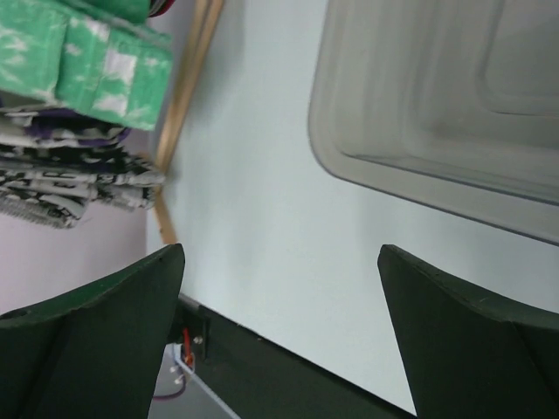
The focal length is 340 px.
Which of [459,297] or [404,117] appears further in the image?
[404,117]

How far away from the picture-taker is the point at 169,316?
0.427 feet

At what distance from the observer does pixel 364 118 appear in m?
0.253

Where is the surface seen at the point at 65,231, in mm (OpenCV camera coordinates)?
(-495, 58, 748)

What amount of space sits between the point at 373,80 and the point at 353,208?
11.1 cm

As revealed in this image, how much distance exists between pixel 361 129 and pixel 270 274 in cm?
22.6

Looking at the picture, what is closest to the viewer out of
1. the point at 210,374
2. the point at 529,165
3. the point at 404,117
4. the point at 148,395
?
the point at 148,395

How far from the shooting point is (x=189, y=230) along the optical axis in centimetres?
58.9

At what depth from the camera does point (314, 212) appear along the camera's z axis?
0.352 m

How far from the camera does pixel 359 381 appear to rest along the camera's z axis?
0.306 m

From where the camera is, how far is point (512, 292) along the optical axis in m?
0.218

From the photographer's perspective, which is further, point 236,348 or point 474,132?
point 236,348

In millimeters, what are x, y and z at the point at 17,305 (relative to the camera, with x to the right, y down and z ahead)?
(-566, 209, 697)

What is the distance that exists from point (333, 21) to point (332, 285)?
8.97 inches

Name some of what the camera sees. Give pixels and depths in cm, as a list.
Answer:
- trousers (74, 133): 48.2 cm

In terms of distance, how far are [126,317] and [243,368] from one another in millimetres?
396

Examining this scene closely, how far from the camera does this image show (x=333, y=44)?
0.703 ft

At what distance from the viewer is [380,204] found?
11.51 inches
